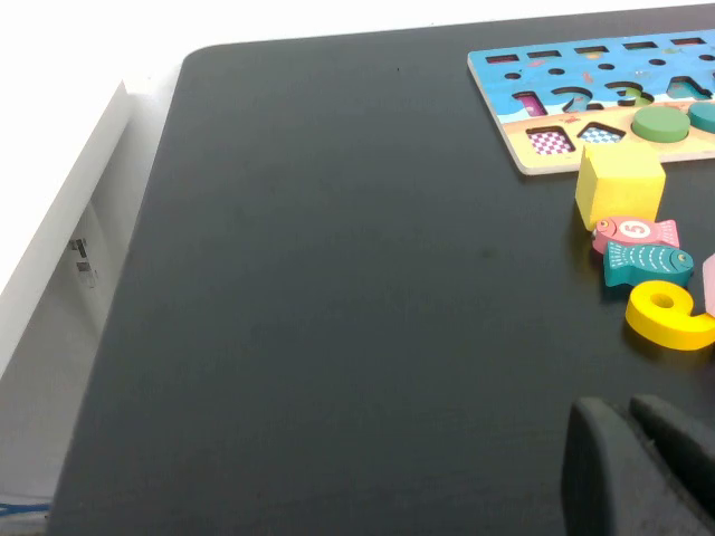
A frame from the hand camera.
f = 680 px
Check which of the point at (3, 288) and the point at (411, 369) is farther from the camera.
the point at (3, 288)
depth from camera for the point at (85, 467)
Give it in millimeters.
about 293 millimeters
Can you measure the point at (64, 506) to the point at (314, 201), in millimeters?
about 237 millimeters
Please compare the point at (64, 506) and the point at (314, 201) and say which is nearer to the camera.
the point at (64, 506)
